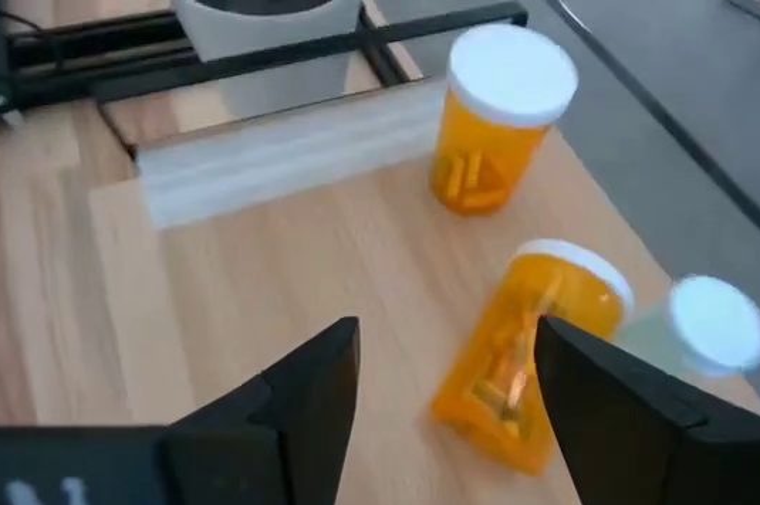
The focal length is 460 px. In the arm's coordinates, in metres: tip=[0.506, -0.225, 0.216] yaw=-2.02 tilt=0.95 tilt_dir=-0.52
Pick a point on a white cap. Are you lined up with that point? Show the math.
White cap: at (512, 73)
Going straight down, the gripper lands at: (419, 410)
Error right in the image ≈ 0.024 m
Error up in the image ≈ 0.095 m
Image right, in the arm's axes = (cos(yaw), sin(yaw)) = (cos(-2.02), sin(-2.02)) = (-0.434, -0.901)
Image up, in the arm's axes = (-sin(yaw), cos(yaw)) = (0.901, -0.434)
Move = error right × image right + error up × image up = 0.024 × (-0.434, -0.901) + 0.095 × (0.901, -0.434) = (0.075, -0.063) m
Target = tip + move = (0.506, -0.225) + (0.075, -0.063) = (0.581, -0.288) m
Distance to move = √(0.075² + (-0.063)²) = 0.098 m
Lined up (within 0.02 m)? 0.098 ≥ 0.02, so no
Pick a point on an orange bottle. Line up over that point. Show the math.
Orange bottle: at (563, 282)
Going straight down, the gripper lands at: (419, 410)
Error right in the image ≈ 0.043 m
Error up in the image ≈ 0.032 m
Image right, in the arm's axes = (cos(yaw), sin(yaw)) = (cos(-2.02), sin(-2.02)) = (-0.434, -0.901)
Image up, in the arm's axes = (-sin(yaw), cos(yaw)) = (0.901, -0.434)
Move = error right × image right + error up × image up = 0.043 × (-0.434, -0.901) + 0.032 × (0.901, -0.434) = (0.010, -0.053) m
Target = tip + move = (0.506, -0.225) + (0.010, -0.053) = (0.516, -0.278) m
Distance to move = √(0.010² + (-0.053)²) = 0.054 m
Lined up before moving (within 0.02 m)? 0.054 ≥ 0.02, so no
